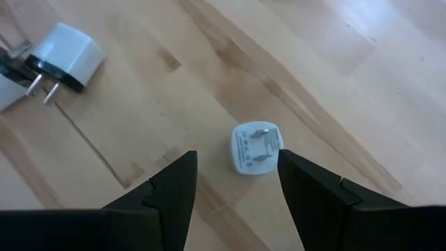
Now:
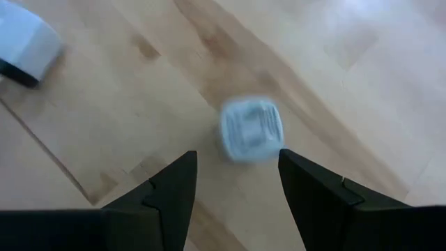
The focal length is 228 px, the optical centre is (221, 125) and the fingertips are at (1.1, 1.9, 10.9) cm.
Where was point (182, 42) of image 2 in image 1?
[199, 54]
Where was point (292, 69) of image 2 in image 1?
[294, 76]
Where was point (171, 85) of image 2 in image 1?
[189, 90]
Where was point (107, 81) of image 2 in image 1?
[137, 87]
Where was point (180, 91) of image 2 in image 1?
[197, 96]
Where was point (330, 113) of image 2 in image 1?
[329, 116]
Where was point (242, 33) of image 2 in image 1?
[251, 46]
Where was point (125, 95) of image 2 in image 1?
[151, 99]
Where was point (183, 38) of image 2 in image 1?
[199, 50]
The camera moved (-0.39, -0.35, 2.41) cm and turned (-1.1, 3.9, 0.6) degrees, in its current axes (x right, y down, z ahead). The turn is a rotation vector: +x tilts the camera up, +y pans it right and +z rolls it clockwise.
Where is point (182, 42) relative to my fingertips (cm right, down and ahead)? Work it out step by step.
Match in image 1: (199, 54)
Lens distortion: small
Without the rotation = (199, 54) rotated by (1.1, -3.9, -0.6) degrees = (182, 49)
Disparity in y = 49 - 42 = 7 px, too small to triangulate
Estimated depth ≈ 15.1 cm
Right of the camera = (x - centre x) * depth / focal length = (182 - 221) * 15.1 / 228 = -2.6 cm
Down from the camera = (y - centre y) * depth / focal length = (42 - 125) * 15.1 / 228 = -5.5 cm
Offset = (right, down, depth) - fingertips = (-2.6, -5.5, 15.1) - (1.1, 1.9, 10.9) = (-3.7, -7.4, 4.2) cm
Between the fingers? no
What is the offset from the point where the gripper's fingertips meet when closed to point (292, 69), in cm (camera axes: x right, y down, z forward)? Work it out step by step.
Match in image 1: (294, 76)
Lens distortion: small
Without the rotation = (294, 76) rotated by (1.1, -3.9, -0.6) degrees = (277, 72)
Disparity in x = 277 - 292 = -15 px
Pixels from centre = 277 - 221 = 56 px
Depth = (focal length * move right - pixels from centre * move ahead) / disparity = (228 * (-0.39) - 56 * 2.41) / (-15) = (-88.92 - 134.96) / (-15) = -223.88 / (-15) = 14.9 cm
Right of the camera = (x - centre x) * depth / focal length = (292 - 221) * 14.9 / 228 = 4.6 cm
Down from the camera = (y - centre y) * depth / focal length = (69 - 125) * 14.9 / 228 = -3.7 cm
Offset = (right, down, depth) - fingertips = (4.6, -3.7, 14.9) - (1.1, 1.9, 10.9) = (3.5, -5.6, 4.0) cm
Between the fingers? no
